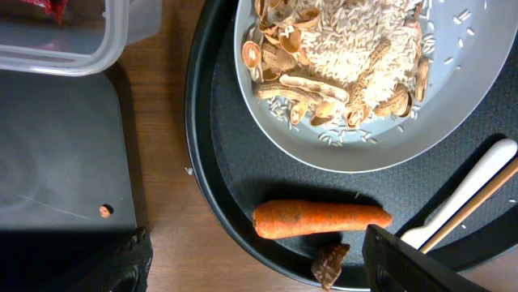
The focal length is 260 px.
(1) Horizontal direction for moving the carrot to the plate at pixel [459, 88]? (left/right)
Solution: Right
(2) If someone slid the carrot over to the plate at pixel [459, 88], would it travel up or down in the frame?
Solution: Up
